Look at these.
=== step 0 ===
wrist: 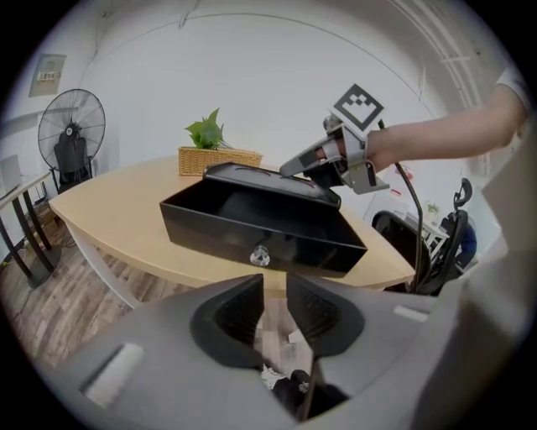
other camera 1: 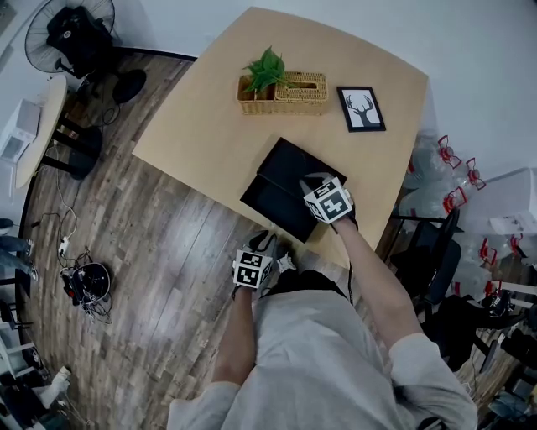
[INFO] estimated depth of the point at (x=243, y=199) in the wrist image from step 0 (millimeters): 211
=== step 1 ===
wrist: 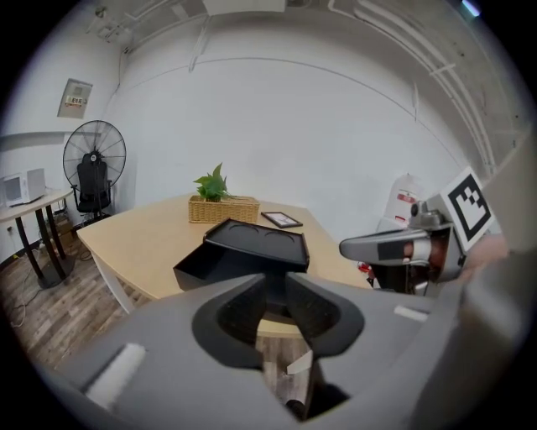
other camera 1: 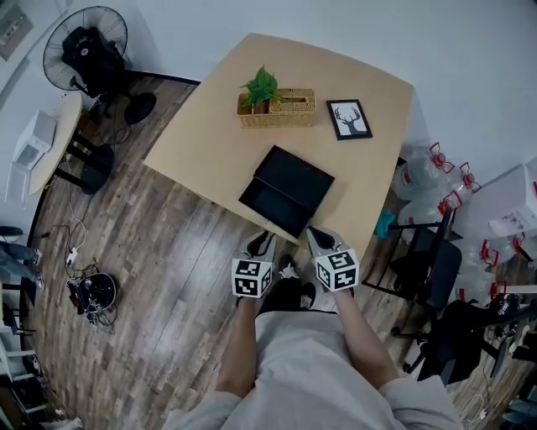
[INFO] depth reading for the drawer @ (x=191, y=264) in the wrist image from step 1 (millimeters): 219
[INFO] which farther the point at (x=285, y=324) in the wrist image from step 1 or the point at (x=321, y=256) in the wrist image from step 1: point at (x=321, y=256) in the wrist image from step 1
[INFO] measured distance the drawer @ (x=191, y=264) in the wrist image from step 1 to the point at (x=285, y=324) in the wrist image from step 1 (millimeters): 207
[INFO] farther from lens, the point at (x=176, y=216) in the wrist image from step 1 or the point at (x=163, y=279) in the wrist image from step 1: point at (x=176, y=216) in the wrist image from step 1
